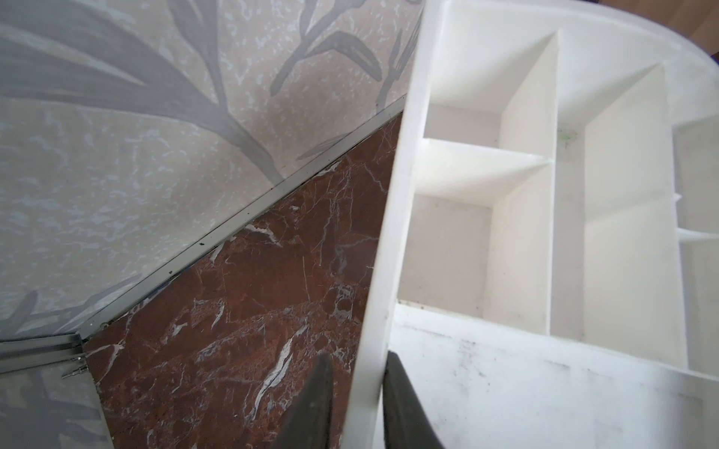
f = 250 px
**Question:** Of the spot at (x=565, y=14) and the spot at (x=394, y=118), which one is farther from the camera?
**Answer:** The spot at (x=394, y=118)

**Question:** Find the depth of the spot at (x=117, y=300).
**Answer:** 376 millimetres

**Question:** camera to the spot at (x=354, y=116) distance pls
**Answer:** 405 millimetres

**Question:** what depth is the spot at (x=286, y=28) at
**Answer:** 243 millimetres

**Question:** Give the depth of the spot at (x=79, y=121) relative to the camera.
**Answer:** 199 millimetres

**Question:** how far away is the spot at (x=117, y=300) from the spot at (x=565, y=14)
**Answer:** 567 millimetres

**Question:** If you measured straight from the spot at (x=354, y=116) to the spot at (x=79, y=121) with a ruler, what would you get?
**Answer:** 310 millimetres

